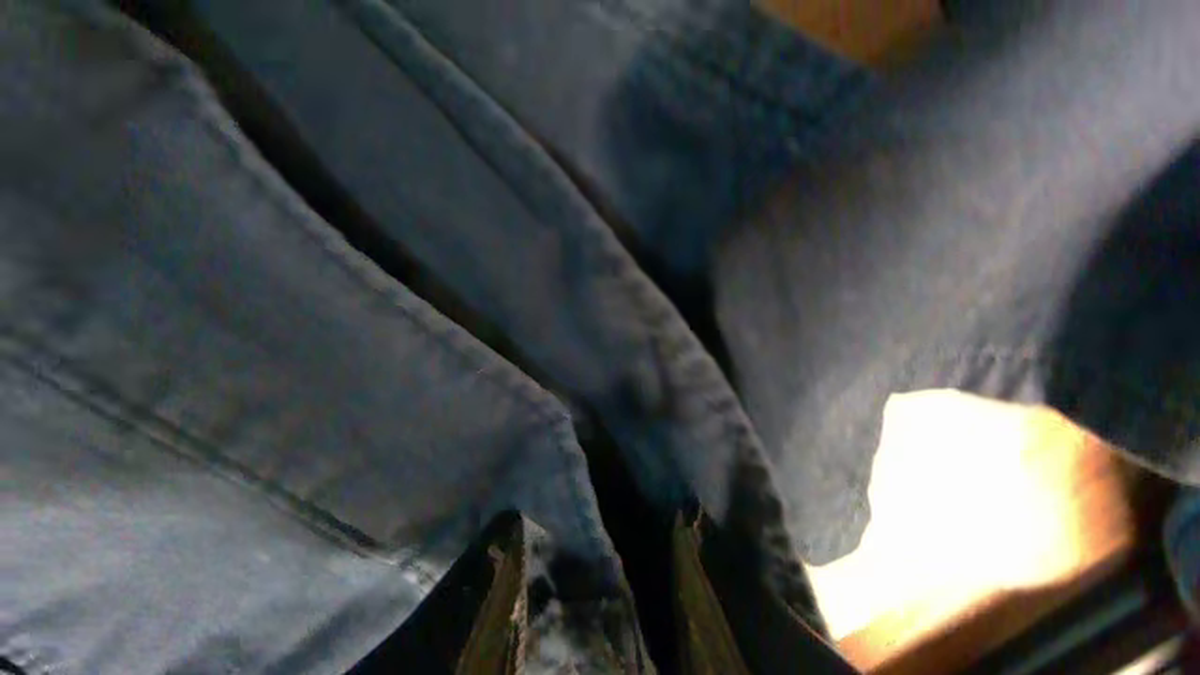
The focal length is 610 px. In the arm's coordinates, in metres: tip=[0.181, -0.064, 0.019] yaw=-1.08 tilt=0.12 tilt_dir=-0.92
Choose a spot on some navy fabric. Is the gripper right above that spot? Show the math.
Navy fabric: at (584, 507)
Spot straight below the gripper: (580, 473)
Gap right in the picture ≈ 0.001 m
Gap up in the picture ≈ -0.005 m
Picture right, in the arm's axes = (cos(yaw), sin(yaw)) = (cos(-1.08), sin(-1.08)) = (0.471, -0.882)
Picture up, in the arm's axes = (-sin(yaw), cos(yaw)) = (0.882, 0.471)
Move = gap right × picture right + gap up × picture up = 0.001 × (0.471, -0.882) + (-0.005) × (0.882, 0.471) = (-0.004, -0.003) m
Goal = tip + move = (0.181, -0.064) + (-0.004, -0.003) = (0.177, -0.067) m
Distance to move = √((-0.004)² + (-0.003)²) = 0.005 m
Lined up (within 0.02 m)? 0.005 < 0.02, so yes
